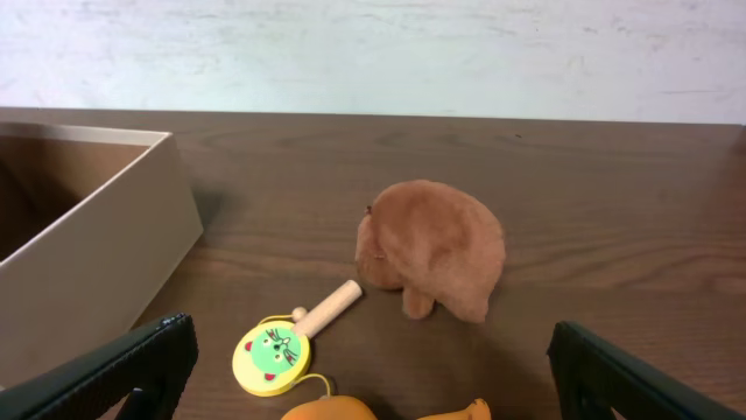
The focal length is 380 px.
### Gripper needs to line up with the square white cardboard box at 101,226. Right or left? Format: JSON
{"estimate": "left"}

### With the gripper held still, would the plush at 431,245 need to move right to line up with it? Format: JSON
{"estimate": false}

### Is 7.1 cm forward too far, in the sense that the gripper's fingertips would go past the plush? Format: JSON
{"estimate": false}

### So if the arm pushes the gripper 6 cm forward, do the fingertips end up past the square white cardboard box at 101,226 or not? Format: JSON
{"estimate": false}

